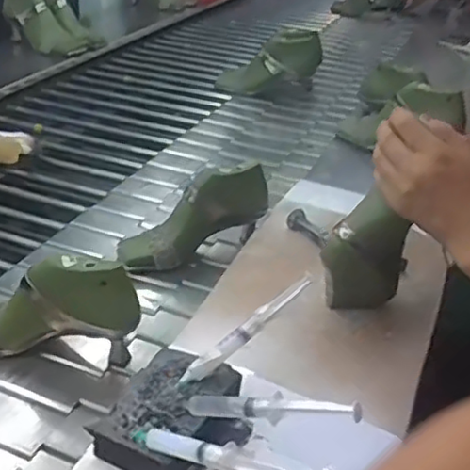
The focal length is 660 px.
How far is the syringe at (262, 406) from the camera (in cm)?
52.8
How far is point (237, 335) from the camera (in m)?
0.609
